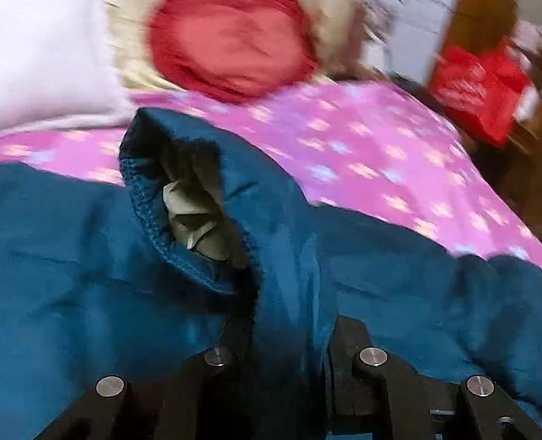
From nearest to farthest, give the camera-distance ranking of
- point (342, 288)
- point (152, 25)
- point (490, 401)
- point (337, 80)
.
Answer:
point (490, 401) < point (342, 288) < point (152, 25) < point (337, 80)

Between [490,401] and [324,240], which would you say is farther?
[324,240]

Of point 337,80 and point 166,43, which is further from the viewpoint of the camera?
point 337,80

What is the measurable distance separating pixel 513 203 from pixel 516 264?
2.811ft

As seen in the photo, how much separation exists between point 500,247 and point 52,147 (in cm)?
77.5

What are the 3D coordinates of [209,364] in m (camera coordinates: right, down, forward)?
(-0.015, 0.034, 0.076)

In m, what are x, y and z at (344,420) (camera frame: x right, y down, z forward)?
(0.015, 0.043, 0.066)

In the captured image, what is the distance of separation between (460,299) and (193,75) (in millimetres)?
730

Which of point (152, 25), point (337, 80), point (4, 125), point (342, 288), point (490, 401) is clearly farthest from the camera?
point (337, 80)

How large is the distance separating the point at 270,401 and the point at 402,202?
1.751 feet

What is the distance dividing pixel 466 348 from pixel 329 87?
72.7 cm

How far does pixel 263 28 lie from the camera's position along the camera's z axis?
81.2 centimetres

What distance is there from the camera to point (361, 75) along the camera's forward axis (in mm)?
941

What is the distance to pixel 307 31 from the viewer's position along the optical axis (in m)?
0.875

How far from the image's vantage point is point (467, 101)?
39.47 inches

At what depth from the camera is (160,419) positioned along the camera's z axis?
5.9 centimetres

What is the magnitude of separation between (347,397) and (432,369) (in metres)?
0.297

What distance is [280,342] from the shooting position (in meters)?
0.079

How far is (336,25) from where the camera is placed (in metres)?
0.809

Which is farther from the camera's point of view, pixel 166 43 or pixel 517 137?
pixel 517 137

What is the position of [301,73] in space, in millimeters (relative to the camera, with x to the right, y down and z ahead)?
(77, -388, 871)

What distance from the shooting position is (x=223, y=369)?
0.075 m

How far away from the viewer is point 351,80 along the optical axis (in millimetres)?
924
